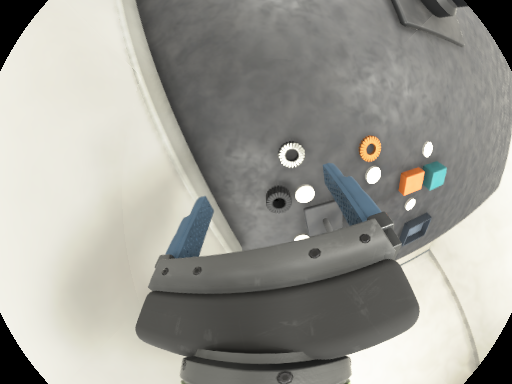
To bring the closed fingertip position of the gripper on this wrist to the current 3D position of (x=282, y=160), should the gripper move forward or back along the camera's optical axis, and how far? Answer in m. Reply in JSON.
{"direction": "forward", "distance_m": 0.168}

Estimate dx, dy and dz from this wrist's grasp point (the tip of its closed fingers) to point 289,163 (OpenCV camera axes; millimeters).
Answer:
(58, -53, 170)

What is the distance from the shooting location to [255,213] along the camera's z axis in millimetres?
412

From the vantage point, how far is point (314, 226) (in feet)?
1.36

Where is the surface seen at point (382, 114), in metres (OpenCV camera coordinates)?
(0.271, -0.166, 0.268)

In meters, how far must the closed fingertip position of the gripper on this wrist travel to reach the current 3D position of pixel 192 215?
0.07

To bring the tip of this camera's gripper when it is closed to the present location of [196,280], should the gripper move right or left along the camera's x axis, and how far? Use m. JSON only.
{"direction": "left", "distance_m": 0.033}

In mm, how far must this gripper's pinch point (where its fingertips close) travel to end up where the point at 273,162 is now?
197

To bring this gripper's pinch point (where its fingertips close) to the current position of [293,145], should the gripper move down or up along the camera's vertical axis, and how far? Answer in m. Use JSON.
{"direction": "up", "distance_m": 0.084}

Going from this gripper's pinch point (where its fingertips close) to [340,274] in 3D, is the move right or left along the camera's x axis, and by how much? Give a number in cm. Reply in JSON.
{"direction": "right", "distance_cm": 2.2}

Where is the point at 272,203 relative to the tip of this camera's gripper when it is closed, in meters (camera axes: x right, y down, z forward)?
(0.027, 0.027, 0.205)

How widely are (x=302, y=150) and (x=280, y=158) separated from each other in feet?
0.15

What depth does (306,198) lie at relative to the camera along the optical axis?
0.38 m

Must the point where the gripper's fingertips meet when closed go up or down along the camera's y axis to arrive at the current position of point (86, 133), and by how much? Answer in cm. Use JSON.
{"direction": "up", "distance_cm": 6.0}

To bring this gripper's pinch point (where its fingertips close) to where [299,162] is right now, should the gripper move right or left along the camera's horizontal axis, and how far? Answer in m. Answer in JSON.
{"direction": "right", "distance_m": 0.077}

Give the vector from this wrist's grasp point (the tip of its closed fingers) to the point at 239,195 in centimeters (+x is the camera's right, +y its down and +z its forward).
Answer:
(-4.5, 1.0, 23.1)

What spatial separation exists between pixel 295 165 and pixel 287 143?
0.156 feet

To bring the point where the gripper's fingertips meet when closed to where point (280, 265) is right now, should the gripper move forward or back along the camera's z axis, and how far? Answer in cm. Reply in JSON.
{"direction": "back", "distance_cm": 9.6}

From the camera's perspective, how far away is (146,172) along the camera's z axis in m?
0.20
